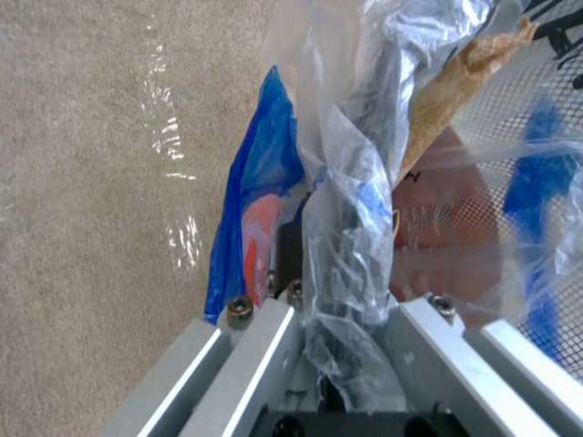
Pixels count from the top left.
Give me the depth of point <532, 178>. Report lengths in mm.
190
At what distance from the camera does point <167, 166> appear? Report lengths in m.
0.410
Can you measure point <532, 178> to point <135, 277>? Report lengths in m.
0.400
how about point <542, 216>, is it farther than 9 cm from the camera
Yes
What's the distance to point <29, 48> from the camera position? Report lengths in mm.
362
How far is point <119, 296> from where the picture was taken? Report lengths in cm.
35.7
